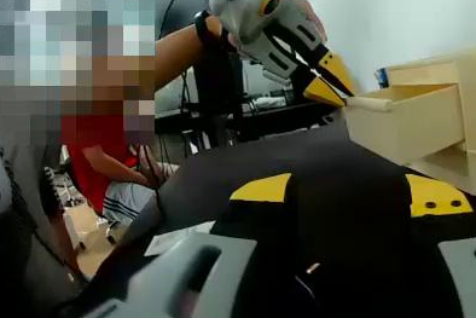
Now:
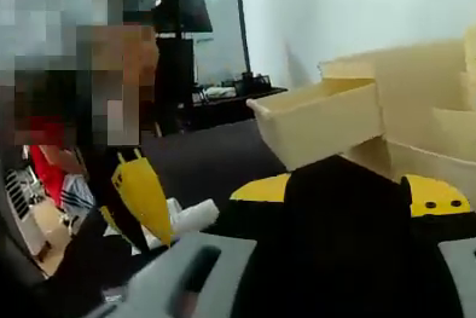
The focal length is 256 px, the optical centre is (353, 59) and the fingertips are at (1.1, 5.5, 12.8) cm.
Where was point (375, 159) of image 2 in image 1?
[445, 169]
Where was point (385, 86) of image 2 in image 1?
[465, 88]
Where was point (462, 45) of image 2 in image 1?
out of view
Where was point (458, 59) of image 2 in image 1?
out of view
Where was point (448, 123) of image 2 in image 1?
out of view
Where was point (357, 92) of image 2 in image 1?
[438, 93]
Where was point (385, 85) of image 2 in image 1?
[465, 87]
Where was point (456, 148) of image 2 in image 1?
out of view
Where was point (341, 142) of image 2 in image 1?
[420, 150]
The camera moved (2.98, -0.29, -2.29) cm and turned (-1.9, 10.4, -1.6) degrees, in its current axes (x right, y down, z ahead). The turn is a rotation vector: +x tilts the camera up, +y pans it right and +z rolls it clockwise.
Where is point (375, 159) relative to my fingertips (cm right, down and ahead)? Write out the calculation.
Match in image 1: (445, 169)
Lens distortion: too large to triangulate
Depth by eye ≈ 28.8 cm
Right of the camera ≈ 2.6 cm
Down from the camera ≈ 11.8 cm
Offset = (right, down, depth) - fingertips = (2.6, 11.8, 28.8) - (1.1, 5.5, 12.8) = (1.5, 6.3, 16.0) cm
Is that point where the fingertips would close? no
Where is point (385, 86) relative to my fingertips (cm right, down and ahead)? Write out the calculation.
Match in image 1: (465, 88)
Lens distortion: too large to triangulate
Depth by eye ≈ 25.9 cm
Right of the camera = (x - centre x) × depth / focal length = (385 - 353) × 25.9 / 256 = 3.2 cm
Down from the camera = (y - centre y) × depth / focal length = (86 - 59) × 25.9 / 256 = 2.7 cm
Offset = (right, down, depth) - fingertips = (3.2, 2.7, 25.9) - (1.1, 5.5, 12.8) = (2.1, -2.8, 13.1) cm
Is that point where the fingertips would close? no
